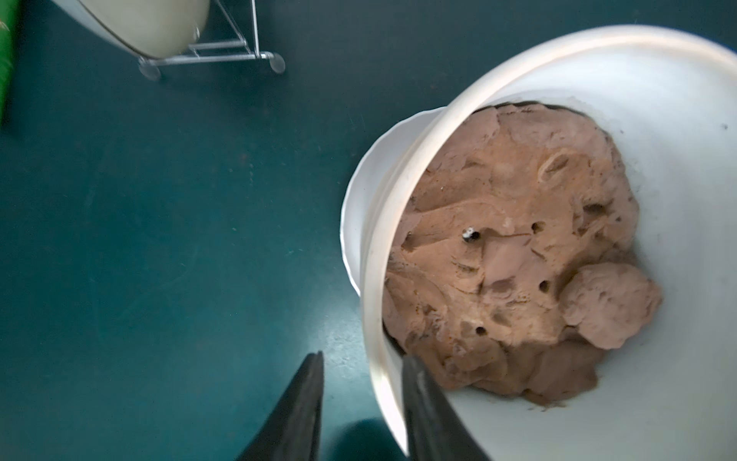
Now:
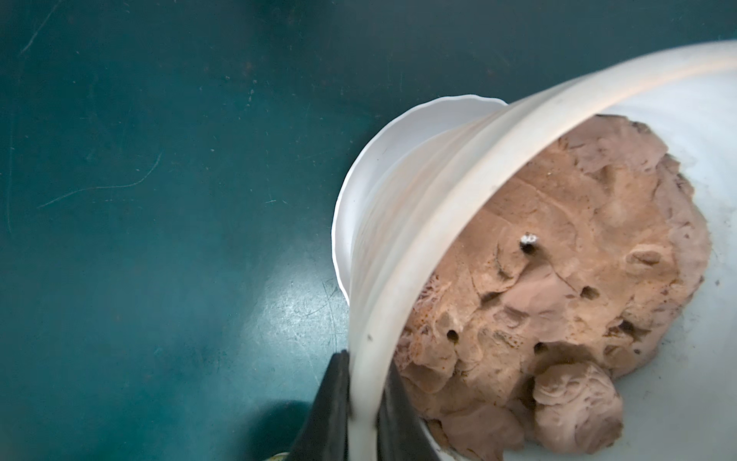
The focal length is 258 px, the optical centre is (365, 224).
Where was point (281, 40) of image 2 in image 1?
[262, 127]
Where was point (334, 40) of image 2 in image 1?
[302, 112]
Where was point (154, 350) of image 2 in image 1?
[230, 409]
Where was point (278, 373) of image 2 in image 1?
[338, 399]
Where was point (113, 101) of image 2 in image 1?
[154, 219]
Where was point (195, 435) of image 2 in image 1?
out of view
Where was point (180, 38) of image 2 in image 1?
[190, 155]
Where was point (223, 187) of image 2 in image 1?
[249, 255]
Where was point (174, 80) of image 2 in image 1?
[192, 187]
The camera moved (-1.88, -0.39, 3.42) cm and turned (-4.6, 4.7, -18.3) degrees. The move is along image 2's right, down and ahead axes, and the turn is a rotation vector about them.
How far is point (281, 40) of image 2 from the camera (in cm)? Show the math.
In image 1: (262, 127)
Lens distortion: small, but non-square pixels can throw off triangulation
Estimated depth ≈ 20.2 cm
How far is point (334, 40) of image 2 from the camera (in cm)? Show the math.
In image 1: (302, 112)
Lens distortion: small, but non-square pixels can throw off triangulation
Estimated depth ≈ 20.5 cm
